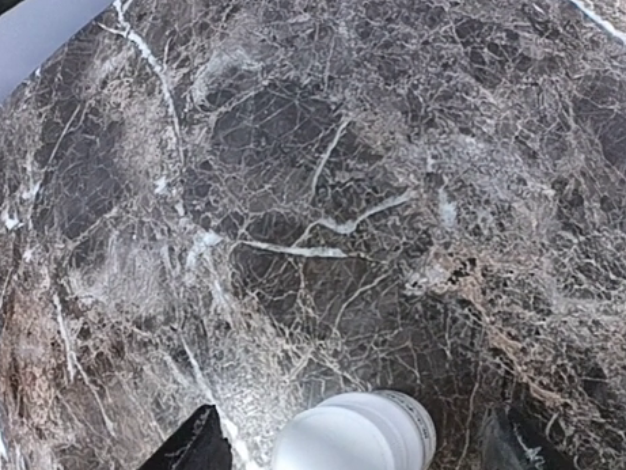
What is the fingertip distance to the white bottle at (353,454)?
0.7 centimetres
